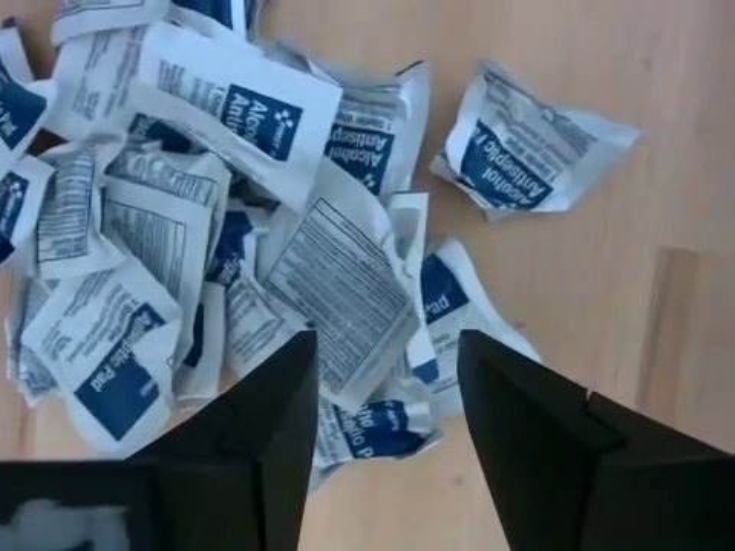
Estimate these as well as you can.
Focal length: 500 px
### What translation of the gripper, in its own frame, lands the fingertips on the white printed sachet at column 530, row 152 in centimetres?
Right: 3.8 cm, up: 4.0 cm and forward: 4.3 cm.

